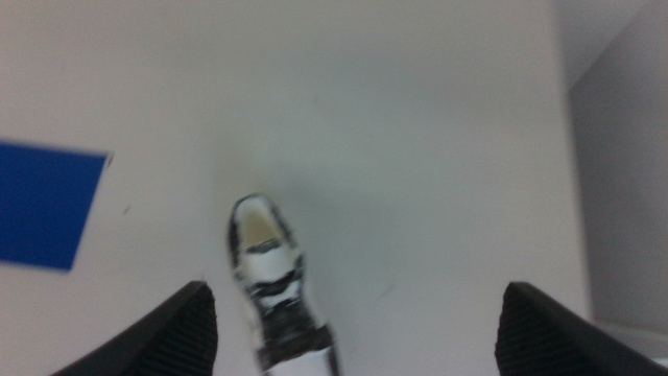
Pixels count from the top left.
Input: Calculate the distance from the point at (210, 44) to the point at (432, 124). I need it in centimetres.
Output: 21.9
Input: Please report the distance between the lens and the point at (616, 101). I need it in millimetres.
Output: 573
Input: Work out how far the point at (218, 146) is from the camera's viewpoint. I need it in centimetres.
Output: 40.0
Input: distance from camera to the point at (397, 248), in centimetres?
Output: 37.1
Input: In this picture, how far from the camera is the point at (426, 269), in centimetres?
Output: 36.4
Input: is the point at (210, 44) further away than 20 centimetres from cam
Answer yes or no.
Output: yes
